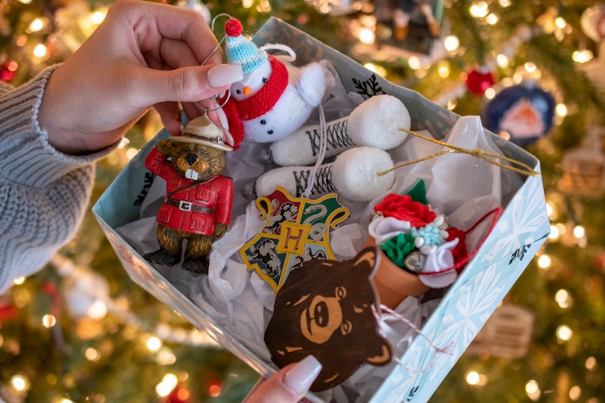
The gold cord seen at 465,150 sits 0.413 metres from the camera.
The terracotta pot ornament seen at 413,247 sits 0.399 metres from the camera.
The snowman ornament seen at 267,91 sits 0.459 metres from the camera.
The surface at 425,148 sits 0.457 metres from the camera.
